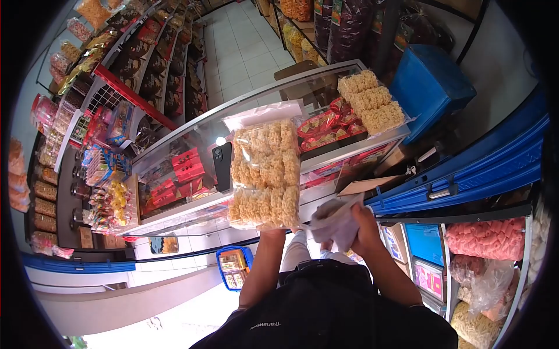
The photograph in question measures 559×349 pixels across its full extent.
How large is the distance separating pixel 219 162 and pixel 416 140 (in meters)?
0.784

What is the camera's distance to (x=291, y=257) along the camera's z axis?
31.72 inches

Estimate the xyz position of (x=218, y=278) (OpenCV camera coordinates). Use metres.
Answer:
(-0.576, 0.947, 1.349)

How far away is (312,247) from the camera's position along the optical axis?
1563 mm

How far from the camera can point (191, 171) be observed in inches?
24.74

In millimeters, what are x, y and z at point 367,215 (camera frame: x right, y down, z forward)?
(161, 78, 303)

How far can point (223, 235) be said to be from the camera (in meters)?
1.663

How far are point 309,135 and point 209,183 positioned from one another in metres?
0.422

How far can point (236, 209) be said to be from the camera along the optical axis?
1.083 feet

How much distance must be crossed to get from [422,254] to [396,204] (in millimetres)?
351

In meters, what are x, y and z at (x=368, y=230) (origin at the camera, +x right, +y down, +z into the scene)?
(0.163, 0.108, 0.296)

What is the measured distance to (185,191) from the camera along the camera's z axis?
0.609m

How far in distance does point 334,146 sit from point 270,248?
1.158ft

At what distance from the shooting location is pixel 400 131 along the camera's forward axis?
492 mm

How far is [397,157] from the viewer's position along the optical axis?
685 millimetres

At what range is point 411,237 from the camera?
32.39 inches
